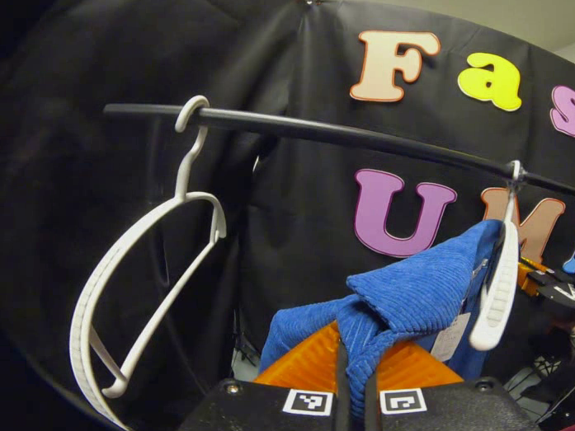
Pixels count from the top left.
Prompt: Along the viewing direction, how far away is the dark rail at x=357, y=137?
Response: around 7.8 inches

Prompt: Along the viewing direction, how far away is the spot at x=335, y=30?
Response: around 26.0 inches

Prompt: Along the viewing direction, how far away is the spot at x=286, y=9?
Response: around 23.5 inches

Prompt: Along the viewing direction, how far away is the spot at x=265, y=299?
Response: around 36.3 inches

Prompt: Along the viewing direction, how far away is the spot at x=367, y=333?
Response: around 4.1 inches

